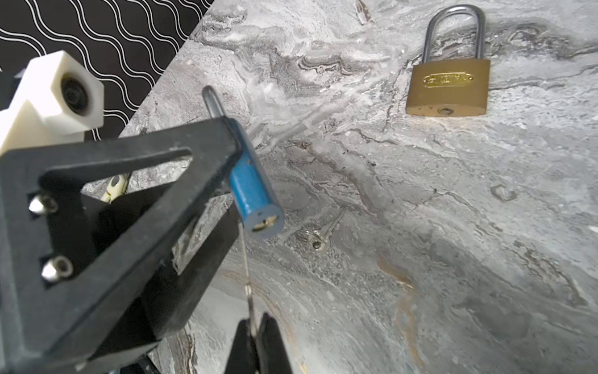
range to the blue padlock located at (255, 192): 9.6 centimetres
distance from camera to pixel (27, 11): 33.8 centimetres
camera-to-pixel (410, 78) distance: 29.5 centimetres
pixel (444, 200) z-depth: 24.3 centimetres
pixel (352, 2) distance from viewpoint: 36.6 centimetres
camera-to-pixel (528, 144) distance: 24.0 centimetres
